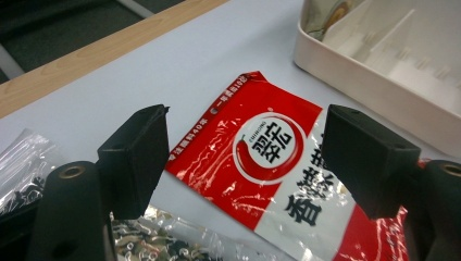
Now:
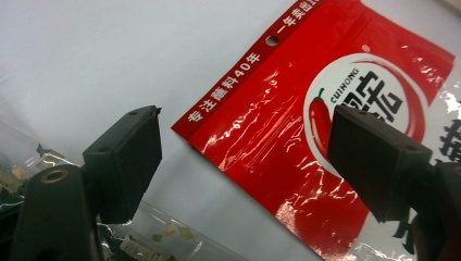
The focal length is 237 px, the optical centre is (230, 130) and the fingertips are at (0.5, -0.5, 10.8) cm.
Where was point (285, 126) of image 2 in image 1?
[223, 158]
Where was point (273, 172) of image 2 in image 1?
[217, 184]
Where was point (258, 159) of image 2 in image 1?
[208, 178]
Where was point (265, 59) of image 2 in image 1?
[210, 121]
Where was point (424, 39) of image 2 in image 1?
[306, 100]
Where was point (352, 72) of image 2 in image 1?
[262, 123]
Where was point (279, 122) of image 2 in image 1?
[220, 156]
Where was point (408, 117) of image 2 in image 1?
[294, 146]
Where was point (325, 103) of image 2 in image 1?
[246, 143]
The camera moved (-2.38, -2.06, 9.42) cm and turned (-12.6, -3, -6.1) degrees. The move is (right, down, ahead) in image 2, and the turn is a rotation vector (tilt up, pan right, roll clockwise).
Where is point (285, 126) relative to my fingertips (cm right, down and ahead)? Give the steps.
In image 1: (223, 158)
Lens distortion: small
With the camera's turn undone = (223, 158) rotated by (12.6, 3, 6.1) degrees = (235, 106)
Parallax in x = 235 − 285 = -50 px
Pixels from centre = 235 − 230 = 5 px
Depth = (focal length × move right − pixels from centre × move ahead) ÷ parallax = (237 × (-2.38) − 5 × 9.42) ÷ (-50) = (-564.06 − 47.1) ÷ (-50) = -611.16 ÷ (-50) = 12.2 cm
Right of the camera = (x − centre x) × depth ÷ focal length = (285 − 230) × 12.2 ÷ 237 = 2.8 cm
Down from the camera = (y − centre y) × depth ÷ focal length = (126 − 130) × 12.2 ÷ 237 = -0.2 cm
Offset = (right, down, depth) − fingertips = (2.8, -0.2, 12.2) − (0.5, -0.5, 10.8) = (2.3, 0.3, 1.4) cm
Would the fingertips close on that exact spot? maybe
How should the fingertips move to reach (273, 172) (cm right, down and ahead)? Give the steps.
In image 1: (217, 184)
Lens distortion: small
With the camera's turn undone = (217, 184) rotated by (12.6, 3, 6.1) degrees = (227, 130)
Parallax in x = 227 − 273 = -46 px
Pixels from centre = 227 − 230 = -3 px
Depth = (focal length × move right − pixels from centre × move ahead) ÷ parallax = (237 × (-2.38) − (-3) × 9.42) ÷ (-46) = (-564.06 − (-28.26)) ÷ (-46) = -535.8 ÷ (-46) = 11.6 cm
Right of the camera = (x − centre x) × depth ÷ focal length = (273 − 230) × 11.6 ÷ 237 = 2.1 cm
Down from the camera = (y − centre y) × depth ÷ focal length = (172 − 130) × 11.6 ÷ 237 = 2.1 cm
Offset = (right, down, depth) − fingertips = (2.1, 2.1, 11.6) − (0.5, -0.5, 10.8) = (1.6, 2.6, 0.8) cm
Would the fingertips close on that exact spot? no
